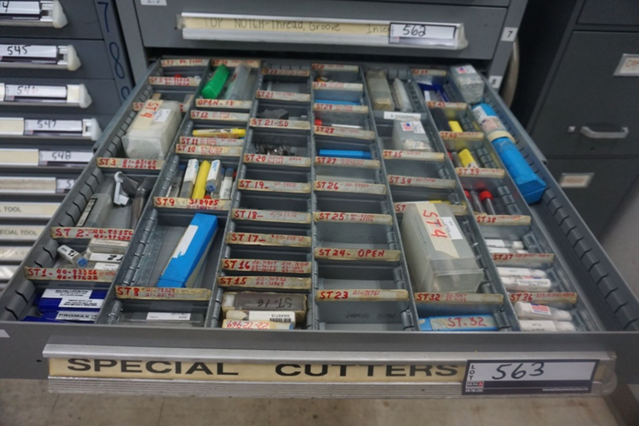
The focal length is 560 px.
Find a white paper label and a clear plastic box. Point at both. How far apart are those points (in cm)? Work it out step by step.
White paper label: at (422, 31), depth ≈ 97.4 cm
Clear plastic box: at (438, 250), depth ≈ 72.5 cm
Difference across the image ≈ 36.8 cm
Depth difference = 97.4 − 72.5 = 24.9 cm
Total distance = √(difference across the image² + depth difference²) = √(36.8² + 24.9²) = 44.4 cm
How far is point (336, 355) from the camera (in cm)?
60.2
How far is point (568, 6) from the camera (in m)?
0.97
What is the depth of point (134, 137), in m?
0.88
